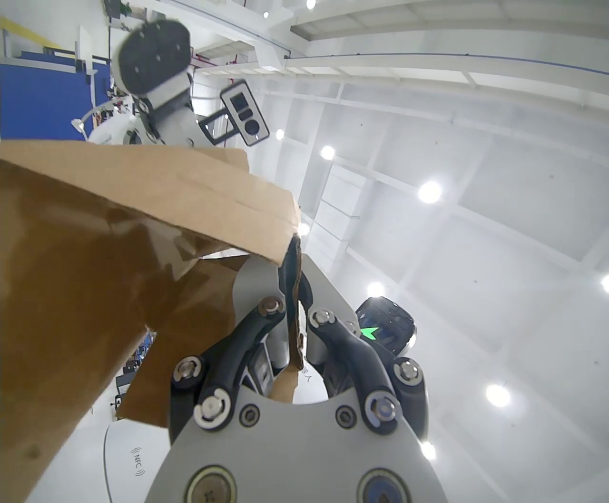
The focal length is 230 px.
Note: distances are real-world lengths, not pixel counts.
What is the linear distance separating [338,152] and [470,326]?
747.7 centimetres

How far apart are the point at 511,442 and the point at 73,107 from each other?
1007.3 centimetres

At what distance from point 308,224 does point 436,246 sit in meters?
4.80

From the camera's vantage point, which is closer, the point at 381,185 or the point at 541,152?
the point at 541,152

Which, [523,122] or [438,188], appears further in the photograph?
[438,188]

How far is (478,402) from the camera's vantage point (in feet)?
20.39

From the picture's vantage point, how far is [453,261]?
22.015 feet

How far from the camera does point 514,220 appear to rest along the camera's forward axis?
5.57m

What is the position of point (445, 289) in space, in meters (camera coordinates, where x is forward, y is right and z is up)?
(6.899, 4.578, -0.975)

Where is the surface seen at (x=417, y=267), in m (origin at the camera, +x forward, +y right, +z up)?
(7.424, 3.976, -0.321)

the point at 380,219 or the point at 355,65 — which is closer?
the point at 355,65

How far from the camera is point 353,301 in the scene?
352.19 inches

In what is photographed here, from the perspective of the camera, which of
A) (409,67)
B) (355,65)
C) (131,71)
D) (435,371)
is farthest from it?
(435,371)

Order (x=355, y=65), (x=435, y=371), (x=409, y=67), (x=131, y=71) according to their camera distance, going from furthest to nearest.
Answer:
(x=435, y=371), (x=355, y=65), (x=409, y=67), (x=131, y=71)

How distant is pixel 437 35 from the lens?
16.328 feet

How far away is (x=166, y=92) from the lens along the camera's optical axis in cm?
17.0

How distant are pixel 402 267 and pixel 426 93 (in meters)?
5.28

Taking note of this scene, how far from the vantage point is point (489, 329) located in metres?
6.10

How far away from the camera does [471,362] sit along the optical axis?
6402 millimetres

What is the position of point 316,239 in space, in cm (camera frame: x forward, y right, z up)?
(947.3, 82.8, 75.5)

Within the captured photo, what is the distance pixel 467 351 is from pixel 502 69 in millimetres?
6880

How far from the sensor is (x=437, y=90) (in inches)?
212.63

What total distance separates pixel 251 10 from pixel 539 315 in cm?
1170.7
